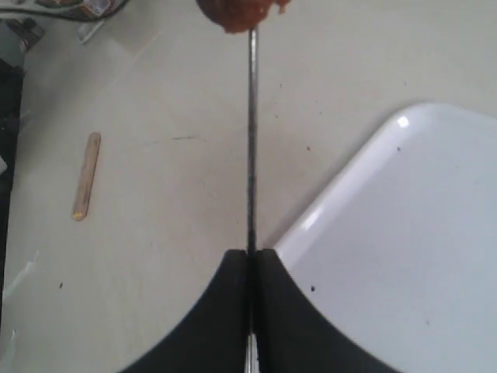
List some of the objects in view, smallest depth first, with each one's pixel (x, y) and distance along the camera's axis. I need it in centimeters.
white tray: [398, 252]; 23.1 cm
brown wooden stick: [83, 194]; 51.5 cm

